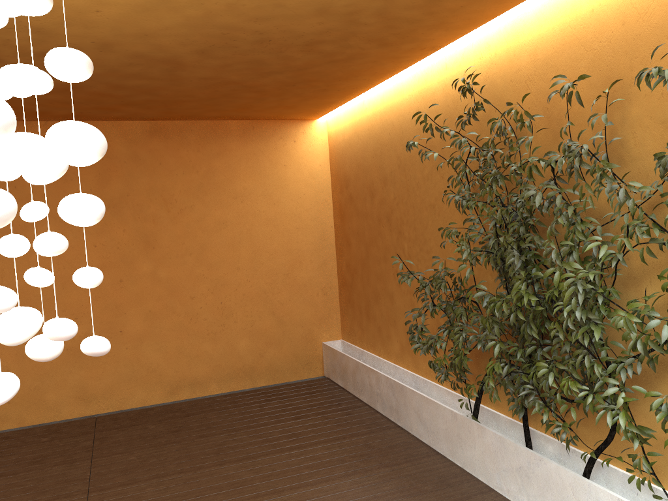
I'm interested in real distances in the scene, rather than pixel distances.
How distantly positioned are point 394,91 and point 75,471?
161 inches

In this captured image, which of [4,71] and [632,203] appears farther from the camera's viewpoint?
[632,203]

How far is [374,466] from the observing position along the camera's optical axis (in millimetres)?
4231

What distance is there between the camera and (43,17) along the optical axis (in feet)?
10.0

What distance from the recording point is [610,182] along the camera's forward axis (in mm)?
2605

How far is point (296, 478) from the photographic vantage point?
412 cm

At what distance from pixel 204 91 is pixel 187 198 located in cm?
160

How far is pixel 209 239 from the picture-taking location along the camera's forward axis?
632 cm

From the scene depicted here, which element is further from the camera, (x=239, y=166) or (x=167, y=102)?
(x=239, y=166)

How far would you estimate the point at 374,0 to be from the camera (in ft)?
10.3

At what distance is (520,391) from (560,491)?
1.88 feet

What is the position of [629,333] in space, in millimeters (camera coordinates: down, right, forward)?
(370, 1324, 2594)

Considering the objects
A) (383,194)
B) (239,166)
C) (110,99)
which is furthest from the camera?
(239,166)

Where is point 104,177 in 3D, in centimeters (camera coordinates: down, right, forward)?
(-75, -236, 593)

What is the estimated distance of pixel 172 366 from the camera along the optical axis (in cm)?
622

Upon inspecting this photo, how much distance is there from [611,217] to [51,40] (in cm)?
326

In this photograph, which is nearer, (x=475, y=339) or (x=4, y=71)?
(x=4, y=71)

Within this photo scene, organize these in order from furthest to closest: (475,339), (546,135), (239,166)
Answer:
(239,166) > (475,339) > (546,135)

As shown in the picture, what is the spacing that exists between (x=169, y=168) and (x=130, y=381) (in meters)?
2.29

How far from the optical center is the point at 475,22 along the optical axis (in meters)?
3.62

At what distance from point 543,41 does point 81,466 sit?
178 inches

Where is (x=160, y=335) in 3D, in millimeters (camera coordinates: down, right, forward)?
(908, -1847, 6170)

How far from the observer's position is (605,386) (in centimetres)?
314
